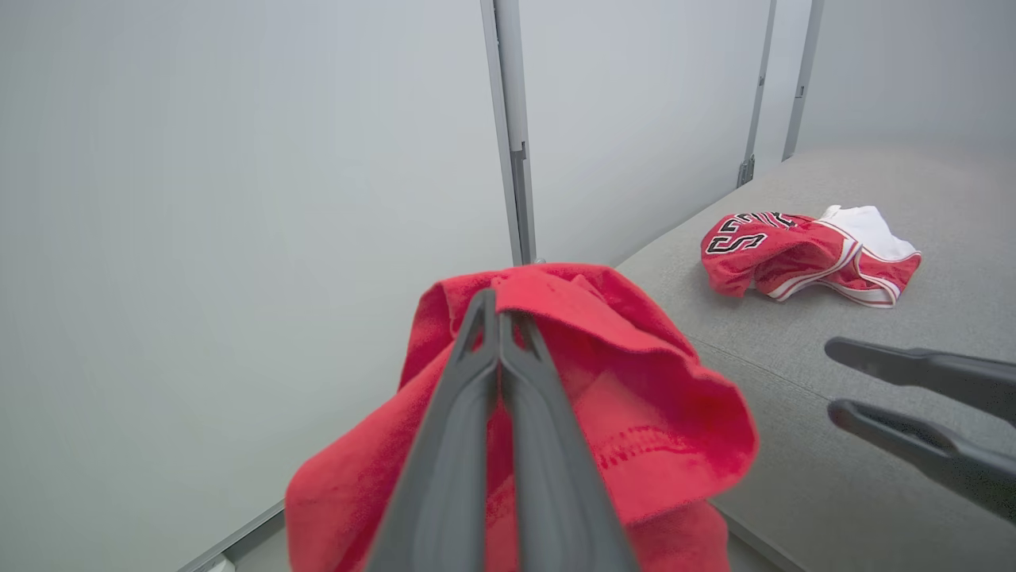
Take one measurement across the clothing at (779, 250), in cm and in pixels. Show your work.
Physical span ~ 24.8 cm
Edge pixels: (701, 245), (921, 260)
Apparent span = sqrt((921 - 701)**2 + (260 - 245)**2) = 221 px
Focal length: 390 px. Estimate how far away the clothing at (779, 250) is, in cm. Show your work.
Depth = focal length * physical span / apparent span = 390 * 24.8 / 221 = 43.8 cm
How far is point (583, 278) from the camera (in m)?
0.129
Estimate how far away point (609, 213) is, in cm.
98.8
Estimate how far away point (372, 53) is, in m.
0.507
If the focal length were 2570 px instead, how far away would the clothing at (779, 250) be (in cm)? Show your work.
Depth = focal length * physical span / apparent span = 2570 * 24.8 / 221 = 288.4 cm
